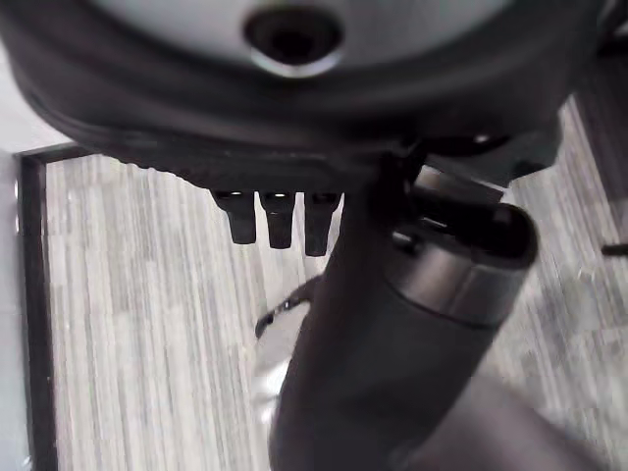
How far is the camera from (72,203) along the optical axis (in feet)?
2.138

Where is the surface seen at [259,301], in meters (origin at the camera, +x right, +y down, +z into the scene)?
(-0.115, 0.115, 0.607)

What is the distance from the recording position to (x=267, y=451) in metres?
0.583

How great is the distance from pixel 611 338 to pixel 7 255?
120.0 centimetres

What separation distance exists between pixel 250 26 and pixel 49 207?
85.1cm

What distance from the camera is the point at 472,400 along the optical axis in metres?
0.144

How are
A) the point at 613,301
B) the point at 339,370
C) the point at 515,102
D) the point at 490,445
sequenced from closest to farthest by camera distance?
the point at 515,102 → the point at 339,370 → the point at 490,445 → the point at 613,301

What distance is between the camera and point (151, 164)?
0.067m

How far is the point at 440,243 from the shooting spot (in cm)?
5.1

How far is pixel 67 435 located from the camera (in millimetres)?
612

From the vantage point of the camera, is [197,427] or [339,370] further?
[197,427]

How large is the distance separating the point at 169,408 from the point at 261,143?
717 mm

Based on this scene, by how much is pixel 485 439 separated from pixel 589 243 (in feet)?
2.131

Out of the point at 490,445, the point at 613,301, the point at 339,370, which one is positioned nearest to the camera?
the point at 339,370

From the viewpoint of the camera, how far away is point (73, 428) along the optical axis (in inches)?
24.23

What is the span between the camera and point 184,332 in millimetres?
613

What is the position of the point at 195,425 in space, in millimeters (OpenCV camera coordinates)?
(-244, 366, 602)

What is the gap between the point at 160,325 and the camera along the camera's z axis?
2.025ft

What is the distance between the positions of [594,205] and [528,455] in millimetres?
673

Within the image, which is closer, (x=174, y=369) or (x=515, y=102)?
(x=515, y=102)

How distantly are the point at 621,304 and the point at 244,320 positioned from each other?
0.748m

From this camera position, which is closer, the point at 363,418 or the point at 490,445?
the point at 363,418

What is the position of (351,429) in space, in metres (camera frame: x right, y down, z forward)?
(0.009, 0.046, 0.074)
